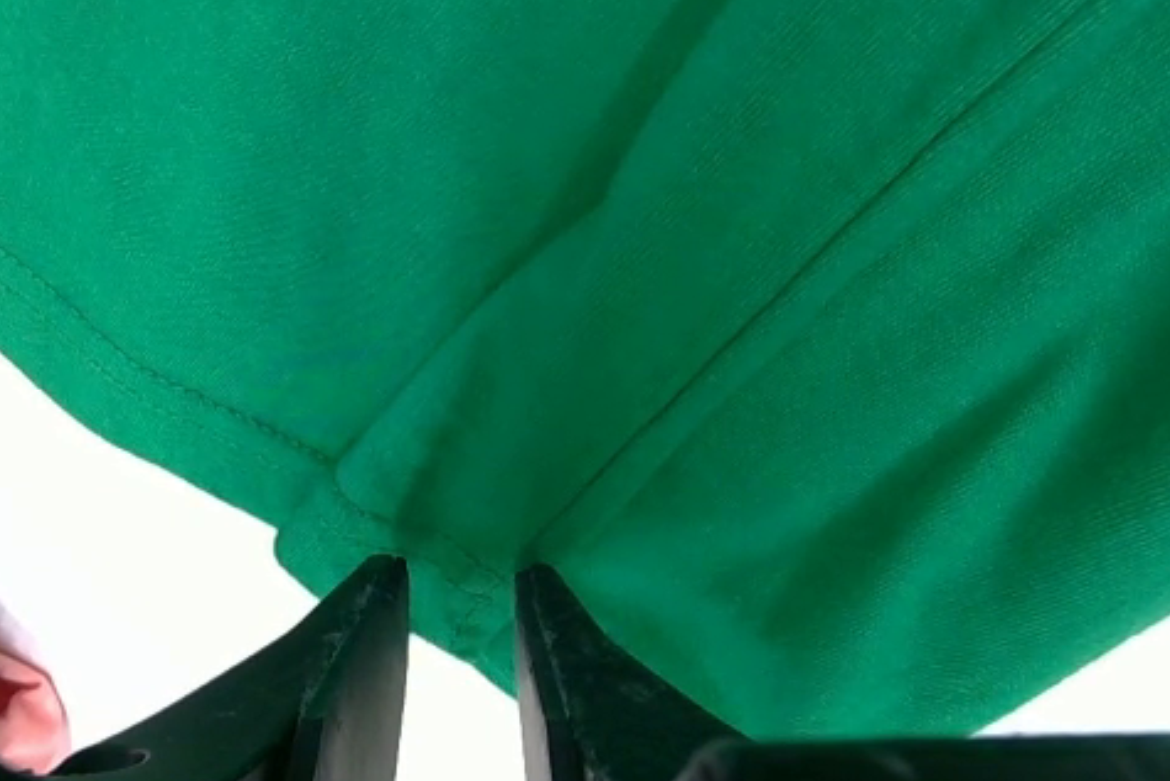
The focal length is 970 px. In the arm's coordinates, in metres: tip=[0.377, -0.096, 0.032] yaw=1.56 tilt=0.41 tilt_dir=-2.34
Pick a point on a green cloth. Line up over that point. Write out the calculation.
Green cloth: pixel (750, 240)
Where the gripper would land: (471, 533)
Gap right in the picture ~ 0.036 m
Gap up in the picture ~ 0.052 m
Picture right, in the arm's axes = (cos(yaw), sin(yaw)) = (cos(1.56), sin(1.56)) = (0.011, 1.000)
Picture up, in the arm's axes = (-sin(yaw), cos(yaw)) = (-1.000, 0.011)
Move = gap right * picture right + gap up * picture up = 0.036 * (0.011, 1.000) + 0.052 * (-1.000, 0.011) = (-0.052, 0.037) m
New position = tip + move = (0.377, -0.096) + (-0.052, 0.037) = (0.325, -0.059) m
Distance to move = sqrt((-0.052)**2 + 0.037**2) = 0.064 m
Already lined up (within 0.02 m)? 0.064 >= 0.02, so no
